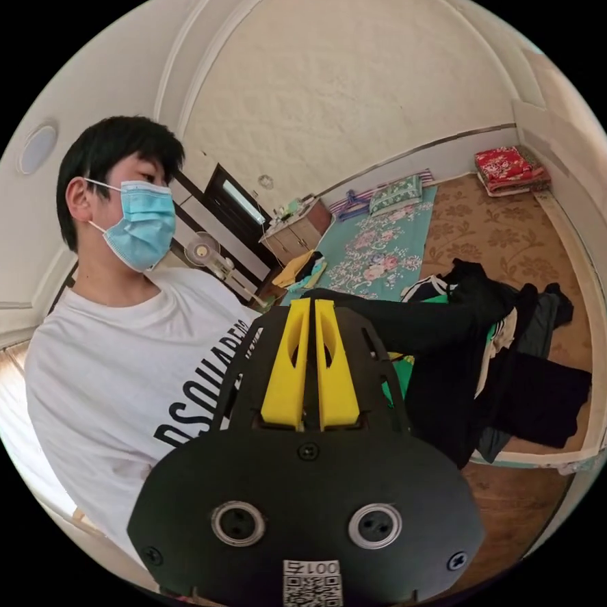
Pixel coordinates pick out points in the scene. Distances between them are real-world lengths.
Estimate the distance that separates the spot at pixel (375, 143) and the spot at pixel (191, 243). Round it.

243 cm.

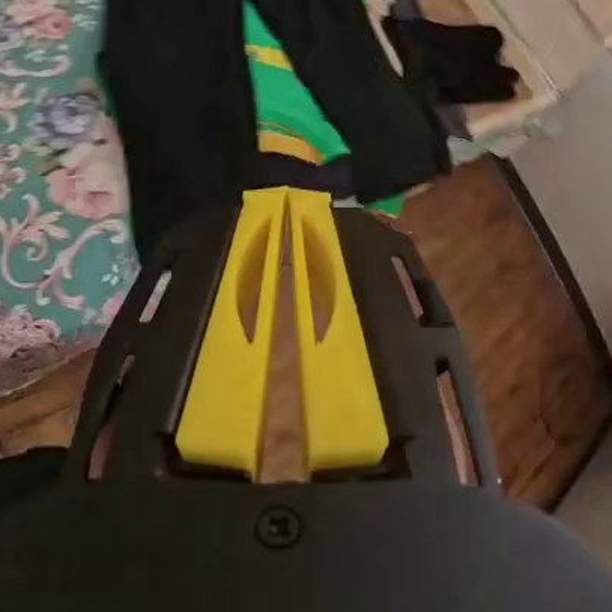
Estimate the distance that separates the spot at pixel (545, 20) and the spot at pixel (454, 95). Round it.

55 cm.

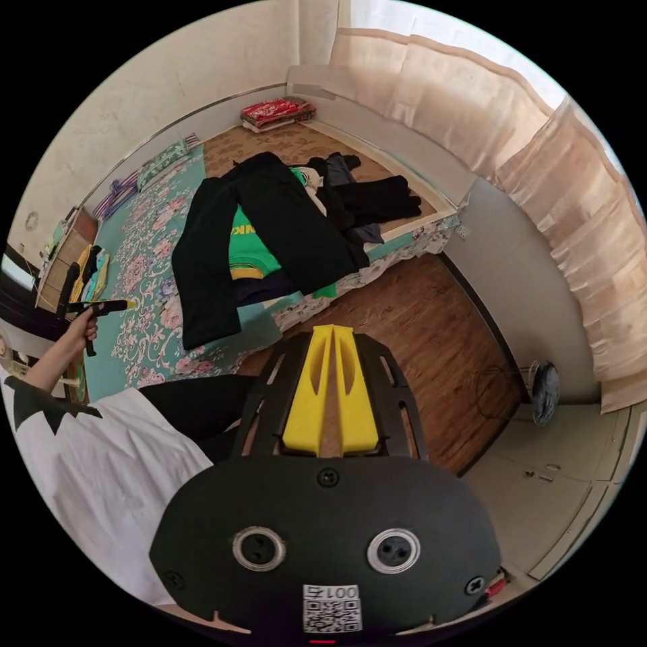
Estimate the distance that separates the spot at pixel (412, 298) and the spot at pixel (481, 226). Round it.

66 cm.

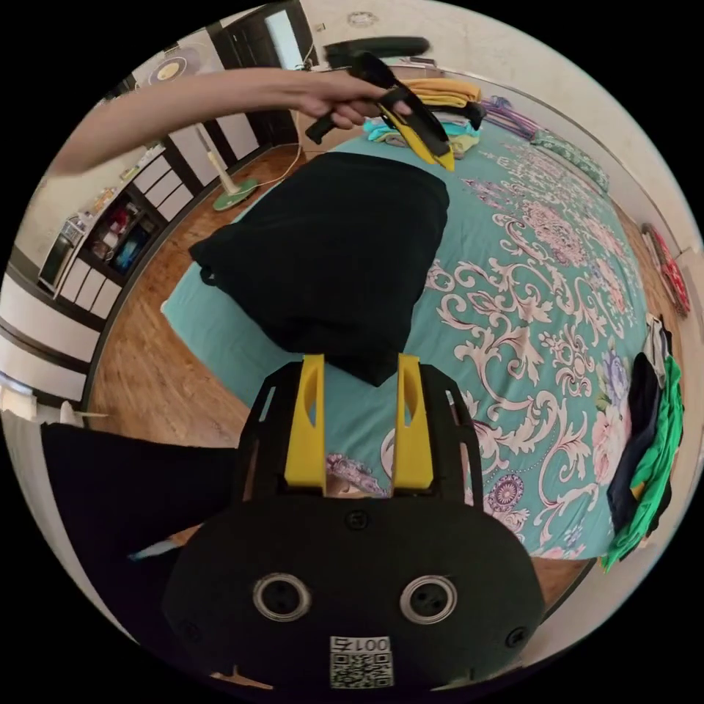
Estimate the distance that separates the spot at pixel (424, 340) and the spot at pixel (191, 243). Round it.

198 cm.

